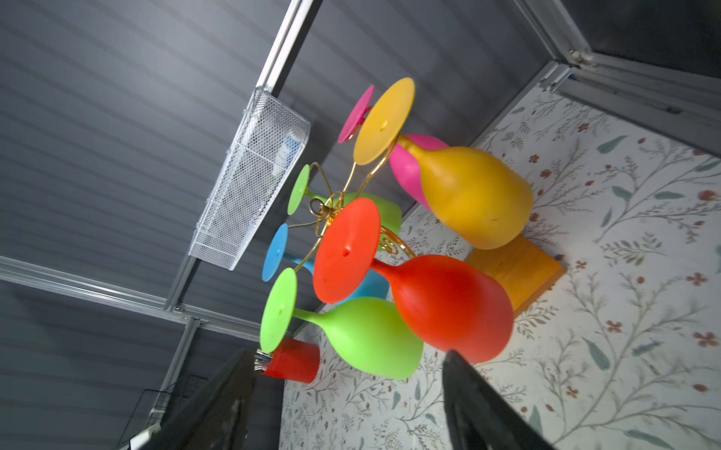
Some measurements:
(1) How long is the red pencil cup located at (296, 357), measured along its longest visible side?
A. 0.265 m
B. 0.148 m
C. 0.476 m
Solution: B
